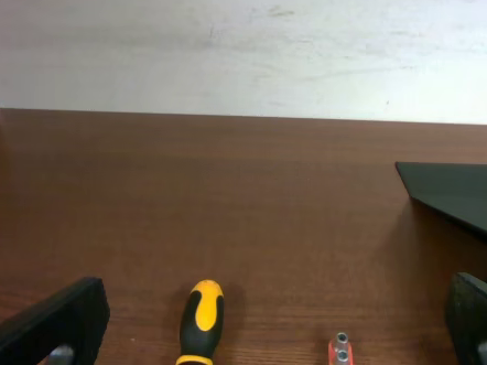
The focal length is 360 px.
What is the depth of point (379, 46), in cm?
56.1
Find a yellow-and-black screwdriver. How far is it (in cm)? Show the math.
Location: (203, 315)
Edges: (182, 321), (221, 325)
Apparent size = sqrt((221 - 182)**2 + (325 - 321)**2) = 39 px
Physical size ~ 2.7 cm
Distance = focal length * physical size / apparent size = 360 * 2.7 / 39 = 24.9 cm
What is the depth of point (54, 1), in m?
0.552
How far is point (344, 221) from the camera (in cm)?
39.0
